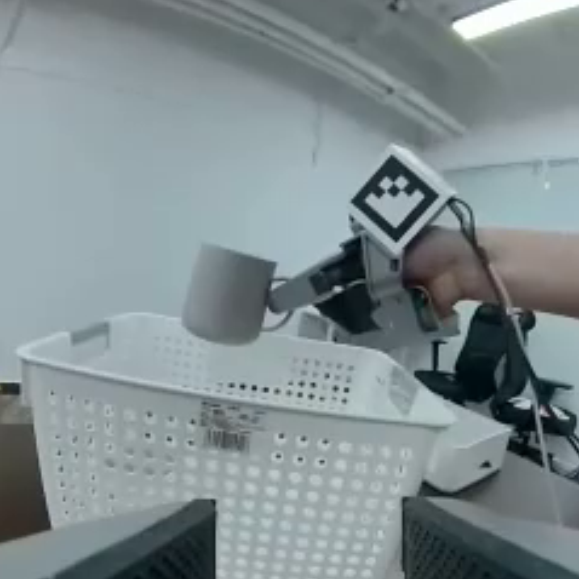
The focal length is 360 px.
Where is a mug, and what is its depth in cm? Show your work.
Pixel: (233, 294)
Opposite edges: (216, 343), (238, 251)
Span in pixels = √((238 − 216)² + (343 − 251)²) = 95 px
Physical span ≈ 8.9 cm
Depth = focal length × physical span / span in pixels = 360 × 8.9 / 95 = 33.7 cm
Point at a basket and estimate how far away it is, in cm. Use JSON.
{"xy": [226, 449], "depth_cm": 25.4}
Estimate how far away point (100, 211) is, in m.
2.226
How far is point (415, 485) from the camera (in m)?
0.271
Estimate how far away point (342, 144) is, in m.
3.119
